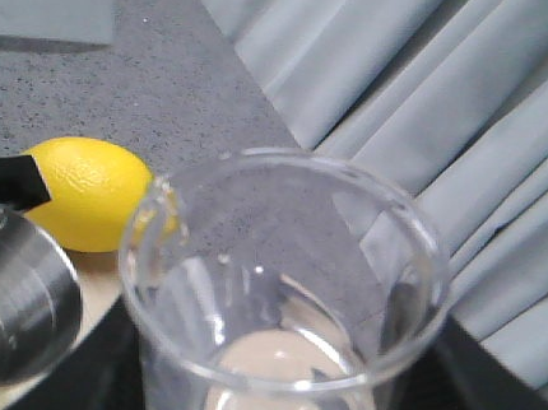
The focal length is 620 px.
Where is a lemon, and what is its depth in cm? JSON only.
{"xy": [97, 181], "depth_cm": 34.7}
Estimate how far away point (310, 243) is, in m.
0.115
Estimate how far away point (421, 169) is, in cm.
66.0
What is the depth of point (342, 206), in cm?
11.1
